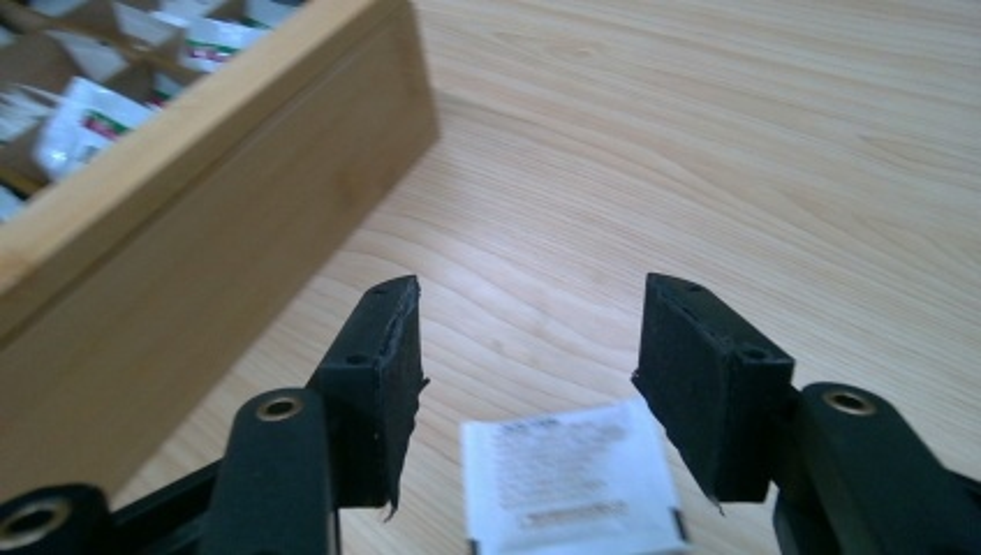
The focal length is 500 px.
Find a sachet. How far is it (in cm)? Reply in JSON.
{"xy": [568, 477], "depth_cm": 17.2}
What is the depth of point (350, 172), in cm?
22.1
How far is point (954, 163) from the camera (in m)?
0.235
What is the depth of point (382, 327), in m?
0.081
